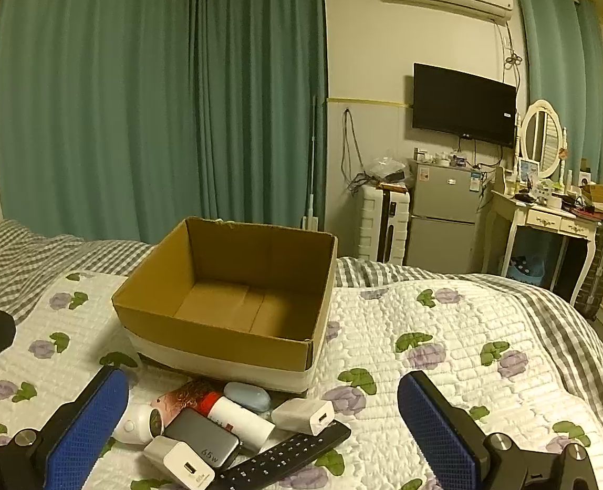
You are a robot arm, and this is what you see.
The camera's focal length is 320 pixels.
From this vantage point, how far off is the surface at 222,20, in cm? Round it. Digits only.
194
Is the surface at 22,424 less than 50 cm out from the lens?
Yes
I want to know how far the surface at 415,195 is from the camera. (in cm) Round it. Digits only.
170
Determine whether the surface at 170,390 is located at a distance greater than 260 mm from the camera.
Yes
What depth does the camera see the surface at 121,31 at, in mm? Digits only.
1220
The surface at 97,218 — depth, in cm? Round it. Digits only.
131
